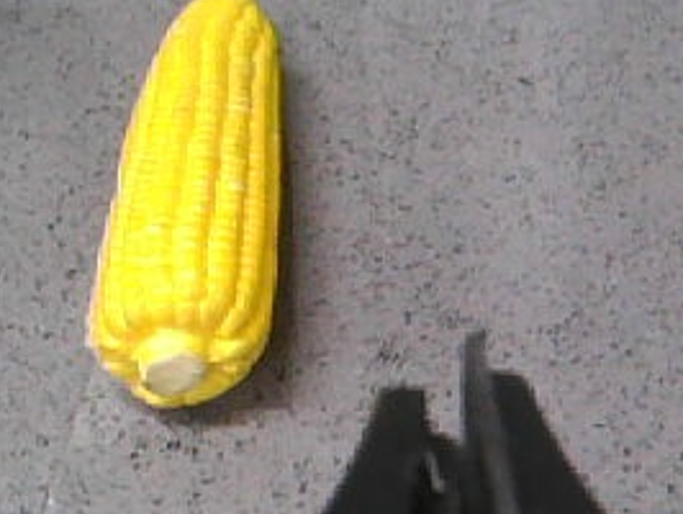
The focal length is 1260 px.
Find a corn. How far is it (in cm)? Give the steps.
Location: (191, 242)
Opposite edges: (118, 176), (277, 208)
Span in pixels = sqrt((277 - 118)^2 + (208 - 176)^2) = 162 px
Actual span: about 4.6 cm
Depth = focal length * actual span / span in pixels = 1260 * 4.6 / 162 = 35.8 cm
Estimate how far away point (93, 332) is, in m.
0.330
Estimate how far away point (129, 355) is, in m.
0.328
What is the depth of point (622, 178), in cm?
42.0
